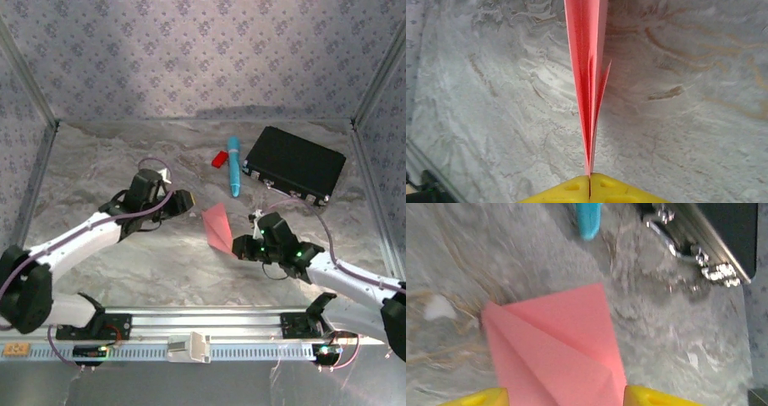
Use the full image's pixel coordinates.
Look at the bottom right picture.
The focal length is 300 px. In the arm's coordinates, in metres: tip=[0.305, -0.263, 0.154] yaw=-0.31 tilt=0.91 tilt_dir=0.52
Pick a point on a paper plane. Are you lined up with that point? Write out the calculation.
Paper plane: pixel (557, 367)
Spot straight below the gripper: (426, 371)
Offset right in the image ≈ 0.077 m
Offset up in the image ≈ 0.003 m
Image right, in the arm's axes = (cos(yaw), sin(yaw)) = (cos(-0.31), sin(-0.31)) = (0.952, -0.305)
Image up, in the arm's axes = (-sin(yaw), cos(yaw)) = (0.305, 0.952)
Move = offset right × image right + offset up × image up = 0.077 × (0.952, -0.305) + 0.003 × (0.305, 0.952) = (0.074, -0.021) m
Target = tip + move = (0.305, -0.263) + (0.074, -0.021) = (0.379, -0.284) m
Length of the move = √(0.074² + (-0.021)²) = 0.077 m
Lined up (within 0.02 m)? 0.077 ≥ 0.02, so no
